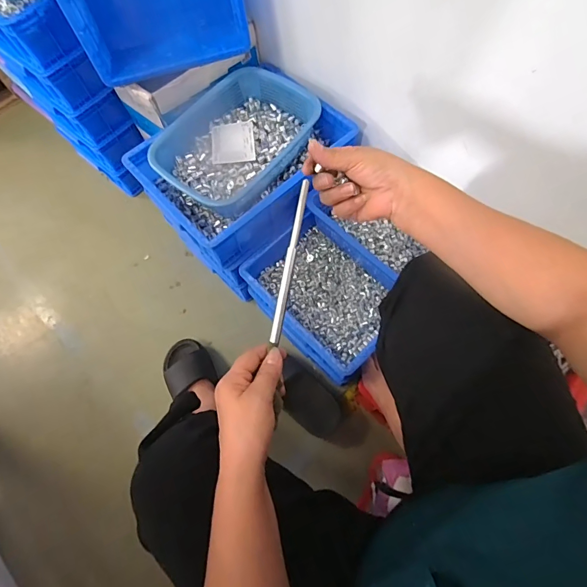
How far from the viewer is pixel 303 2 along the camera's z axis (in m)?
0.687

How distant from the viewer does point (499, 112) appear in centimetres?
58.8

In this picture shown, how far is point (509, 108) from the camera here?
0.573 m

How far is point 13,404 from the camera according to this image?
923 millimetres

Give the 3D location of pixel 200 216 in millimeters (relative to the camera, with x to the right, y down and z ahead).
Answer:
(-199, -166, 802)

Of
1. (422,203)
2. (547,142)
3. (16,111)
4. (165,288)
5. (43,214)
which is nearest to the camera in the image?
(422,203)

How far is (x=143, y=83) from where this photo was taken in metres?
0.758

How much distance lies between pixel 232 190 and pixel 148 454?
51.0 cm

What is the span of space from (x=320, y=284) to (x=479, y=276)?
487 millimetres

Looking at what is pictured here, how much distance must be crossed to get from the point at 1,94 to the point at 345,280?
1.393 meters

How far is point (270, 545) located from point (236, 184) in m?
0.612

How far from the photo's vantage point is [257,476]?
0.367 metres

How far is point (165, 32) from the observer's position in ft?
2.492

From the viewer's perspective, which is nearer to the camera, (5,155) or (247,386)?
(247,386)

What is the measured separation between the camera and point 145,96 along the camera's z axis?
74.2 cm

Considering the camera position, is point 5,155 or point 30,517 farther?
point 5,155

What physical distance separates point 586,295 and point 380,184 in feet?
0.675

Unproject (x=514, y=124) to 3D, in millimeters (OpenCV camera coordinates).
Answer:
(344, -266, 582)

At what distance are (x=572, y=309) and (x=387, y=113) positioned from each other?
0.566 metres

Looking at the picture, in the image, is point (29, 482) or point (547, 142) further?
point (29, 482)

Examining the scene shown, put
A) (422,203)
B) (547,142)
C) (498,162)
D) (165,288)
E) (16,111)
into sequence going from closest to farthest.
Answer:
(422,203)
(547,142)
(498,162)
(165,288)
(16,111)

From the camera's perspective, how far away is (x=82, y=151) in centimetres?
101.3

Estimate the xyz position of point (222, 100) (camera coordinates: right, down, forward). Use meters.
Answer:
(-0.166, -0.449, 0.852)
